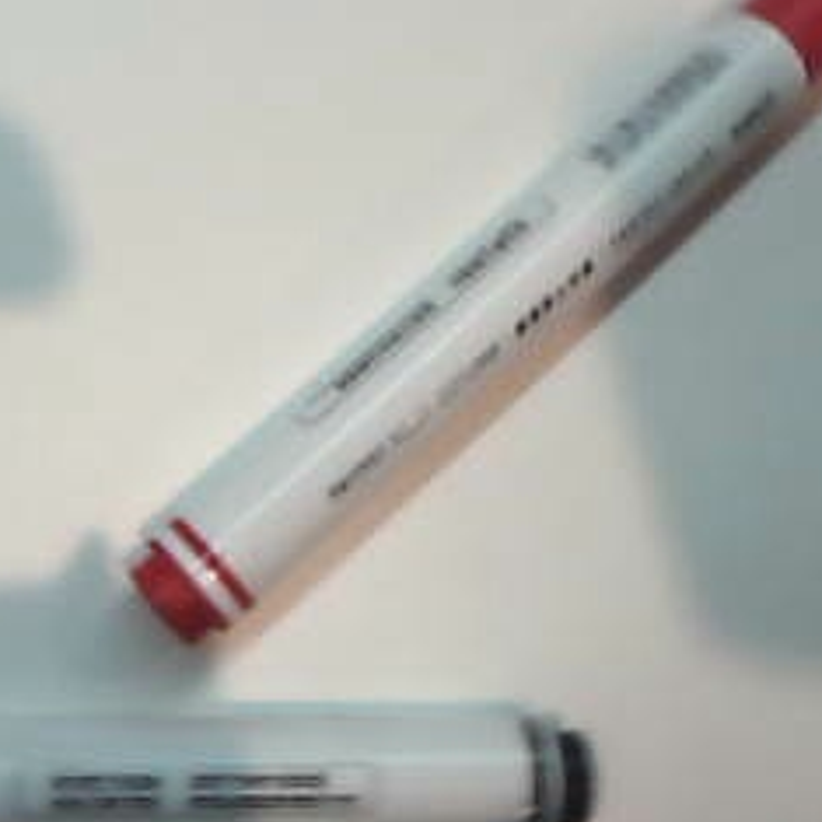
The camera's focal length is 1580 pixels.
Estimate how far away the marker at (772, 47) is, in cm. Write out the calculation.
True size: about 1.5 cm
Opposite edges: (735, 7), (811, 89)
Size in the image = sqrt((811 - 735)^2 + (89 - 7)^2) = 112 px
Depth = focal length * true size / size in the image = 1580 * 1.5 / 112 = 21.2 cm
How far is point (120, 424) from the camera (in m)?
0.209
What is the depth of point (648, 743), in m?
0.219
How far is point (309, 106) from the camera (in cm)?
21.7
